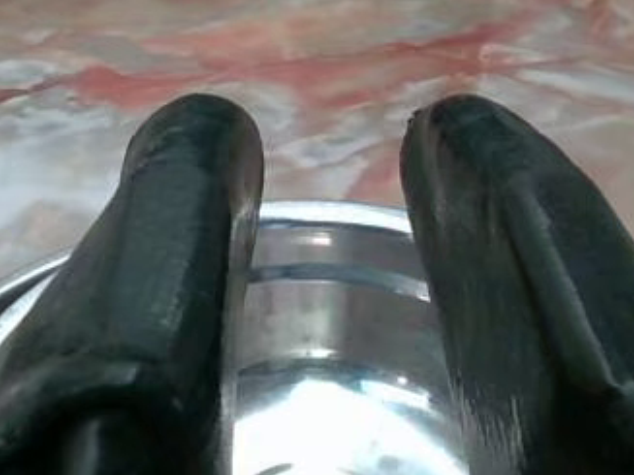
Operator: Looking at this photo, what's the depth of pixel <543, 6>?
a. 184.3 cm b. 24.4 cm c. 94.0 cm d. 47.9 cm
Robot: d
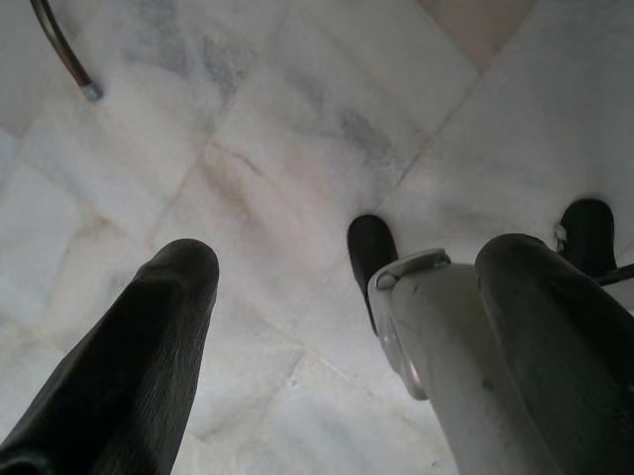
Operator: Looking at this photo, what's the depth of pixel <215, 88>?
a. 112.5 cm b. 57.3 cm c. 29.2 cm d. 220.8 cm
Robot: b
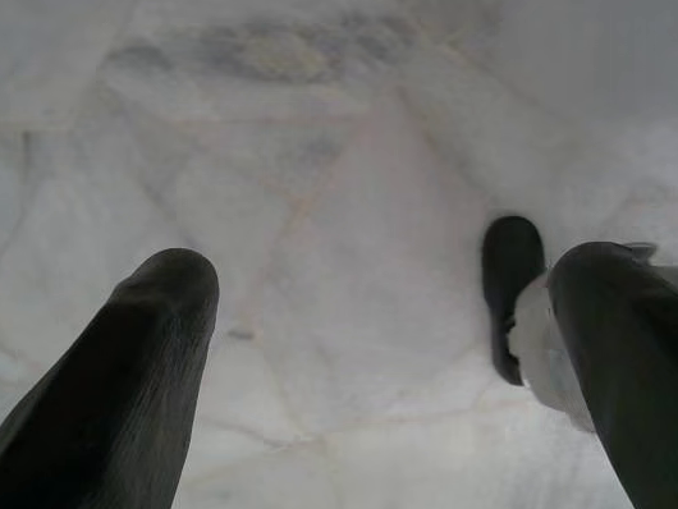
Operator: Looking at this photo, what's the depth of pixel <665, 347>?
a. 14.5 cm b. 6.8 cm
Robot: b
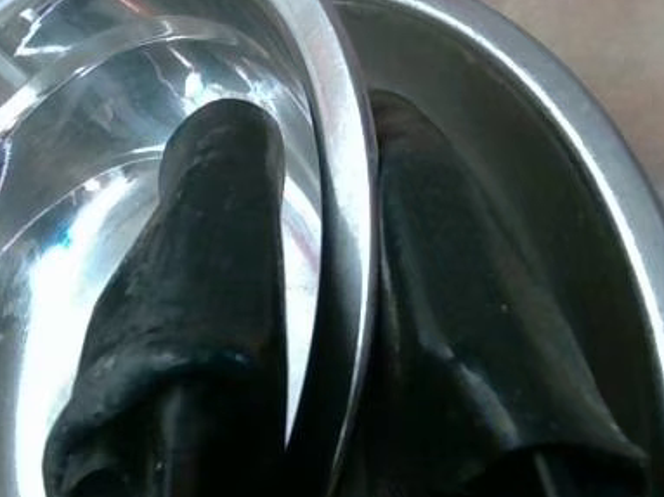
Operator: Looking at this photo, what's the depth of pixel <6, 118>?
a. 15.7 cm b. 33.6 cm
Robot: a
